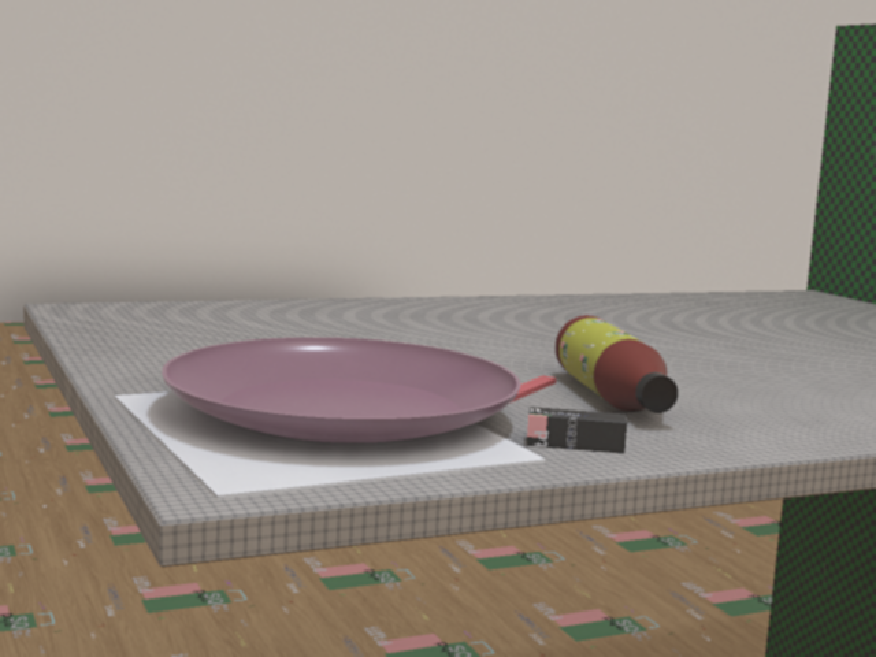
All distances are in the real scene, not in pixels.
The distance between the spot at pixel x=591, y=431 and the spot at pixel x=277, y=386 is 26.5 centimeters.
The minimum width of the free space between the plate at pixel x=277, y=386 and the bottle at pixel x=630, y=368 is 7.8 centimeters.
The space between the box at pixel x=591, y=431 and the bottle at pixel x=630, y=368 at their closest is 4.8 centimeters.
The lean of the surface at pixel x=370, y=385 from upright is 88 degrees.
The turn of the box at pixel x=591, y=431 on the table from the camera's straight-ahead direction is 84 degrees.
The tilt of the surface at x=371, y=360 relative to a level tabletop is 31 degrees.
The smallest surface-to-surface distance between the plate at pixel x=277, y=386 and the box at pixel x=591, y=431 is 1.3 centimeters.
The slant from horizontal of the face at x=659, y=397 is 90 degrees.
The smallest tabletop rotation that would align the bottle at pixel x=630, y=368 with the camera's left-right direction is 79 degrees.
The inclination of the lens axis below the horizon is 11 degrees.
